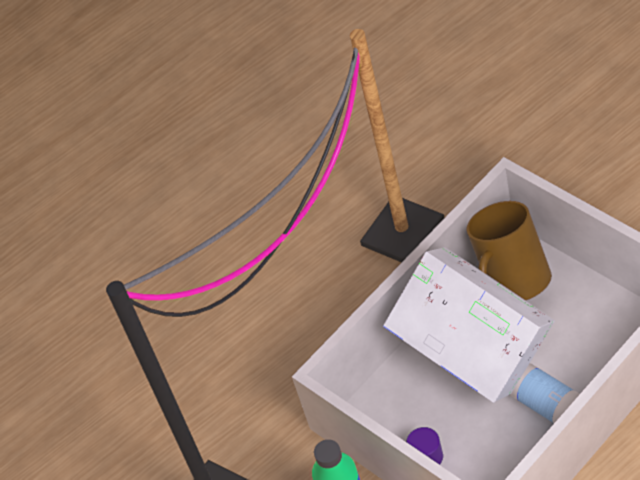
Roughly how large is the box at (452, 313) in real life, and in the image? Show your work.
True size ≈ 17.0 cm
Opposite edges: (408, 284), (528, 364)
Size in pixels = √((528 − 408)² + (364 − 284)²) = 144 px
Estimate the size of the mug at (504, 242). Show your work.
True size ≈ 12.7 cm
Opposite edges: (491, 204), (525, 300)
Size in pixels = √((525 − 491)² + (300 − 204)²) = 102 px
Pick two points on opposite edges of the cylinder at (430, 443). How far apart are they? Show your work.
True size ≈ 4.3 cm
Opposite edges: (412, 431), (442, 451)
Size in pixels = √((442 − 412)² + (451 − 431)²) = 36 px
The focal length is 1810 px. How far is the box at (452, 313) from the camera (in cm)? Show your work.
Distance = focal length × true size / size in pixels = 1810 × 17.0 / 144 = 213.7 cm
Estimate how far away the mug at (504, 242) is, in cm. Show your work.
Distance = focal length × true size / size in pixels = 1810 × 12.7 / 102 = 225.4 cm
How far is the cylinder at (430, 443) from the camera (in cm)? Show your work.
Distance = focal length × true size / size in pixels = 1810 × 4.3 / 36 = 216.2 cm
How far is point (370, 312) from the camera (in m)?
2.169
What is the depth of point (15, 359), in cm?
236.3
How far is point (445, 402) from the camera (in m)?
2.205
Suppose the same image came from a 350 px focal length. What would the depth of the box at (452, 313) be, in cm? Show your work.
Distance = focal length × true size / size in pixels = 350 × 17.0 / 144 = 41.3 cm
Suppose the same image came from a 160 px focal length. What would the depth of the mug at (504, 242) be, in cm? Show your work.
Distance = focal length × true size / size in pixels = 160 × 12.7 / 102 = 19.9 cm
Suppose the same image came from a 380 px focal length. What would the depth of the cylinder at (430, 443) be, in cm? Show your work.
Distance = focal length × true size / size in pixels = 380 × 4.3 / 36 = 45.4 cm
